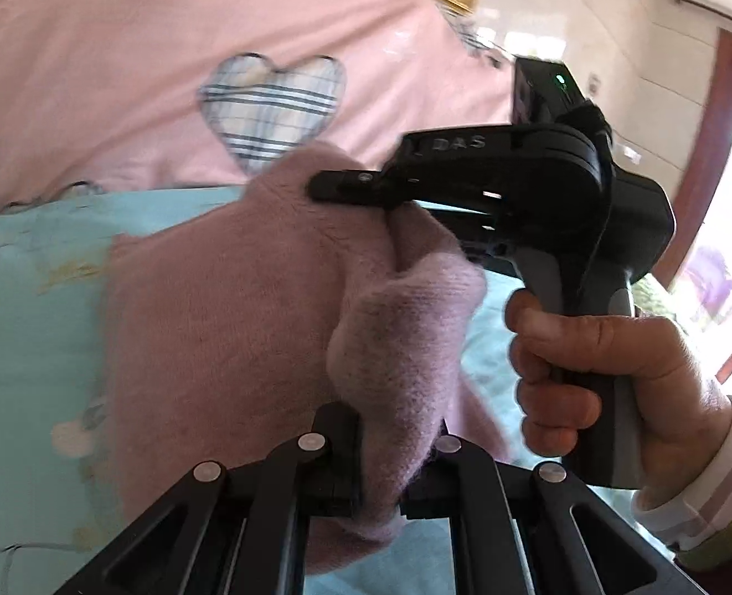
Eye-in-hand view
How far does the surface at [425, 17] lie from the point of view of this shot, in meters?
The depth is 0.462 meters.
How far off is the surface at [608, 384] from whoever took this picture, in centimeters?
10.5 centimeters from the camera.
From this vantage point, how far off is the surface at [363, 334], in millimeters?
Roughly 90 millimeters.
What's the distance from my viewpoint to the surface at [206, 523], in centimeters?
Around 5.3 centimeters.
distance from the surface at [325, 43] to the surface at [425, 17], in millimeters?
Approximately 235 millimeters.
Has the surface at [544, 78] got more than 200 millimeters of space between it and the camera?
no
